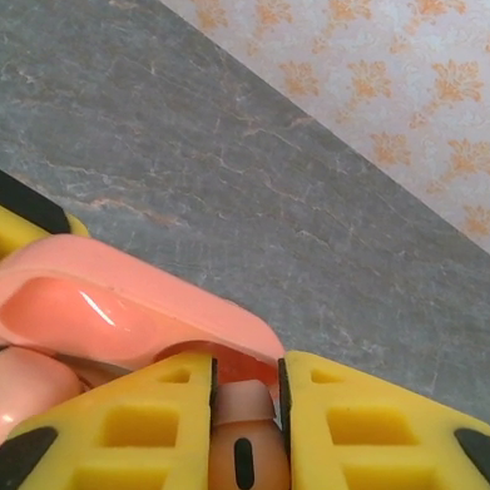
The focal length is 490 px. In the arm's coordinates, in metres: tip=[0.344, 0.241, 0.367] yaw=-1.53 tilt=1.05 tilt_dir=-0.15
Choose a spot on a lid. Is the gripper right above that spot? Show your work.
Lid: pixel (68, 295)
Where the gripper would land: (255, 374)
Error right in the picture ~ -0.036 m
Error up in the picture ~ 0.009 m
Picture right, in the arm's axes = (cos(yaw), sin(yaw)) = (cos(-1.53), sin(-1.53)) = (0.041, -0.999)
Picture up, in the arm's axes = (-sin(yaw), cos(yaw)) = (0.999, 0.041)
Move = error right * picture right + error up * picture up = -0.036 * (0.041, -0.999) + 0.009 * (0.999, 0.041) = (0.008, 0.036) m
Target = tip + move = (0.344, 0.241) + (0.008, 0.036) = (0.352, 0.277) m
Distance to move = sqrt(0.008**2 + 0.036**2) = 0.037 m
Lined up (within 0.02 m)? 0.037 >= 0.02, so no
